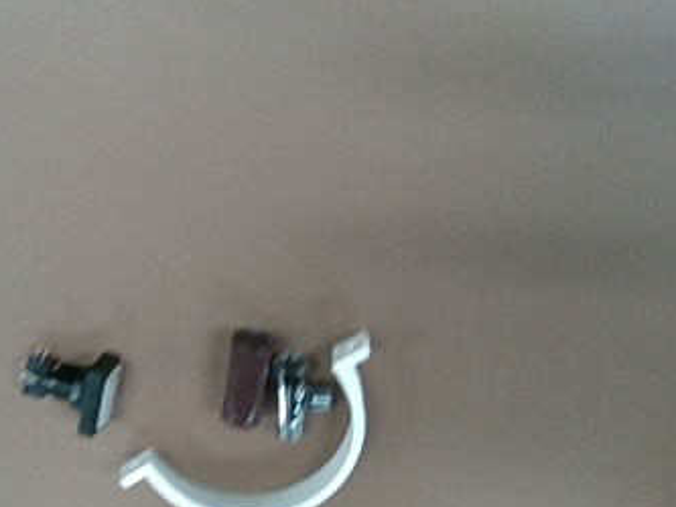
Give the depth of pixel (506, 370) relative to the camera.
54.8 cm
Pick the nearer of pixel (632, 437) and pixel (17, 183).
Pixel (17, 183)
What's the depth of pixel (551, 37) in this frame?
47.6 cm
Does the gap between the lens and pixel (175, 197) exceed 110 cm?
Nope
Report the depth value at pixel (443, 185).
50.0 cm
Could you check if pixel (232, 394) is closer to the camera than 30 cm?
Nope
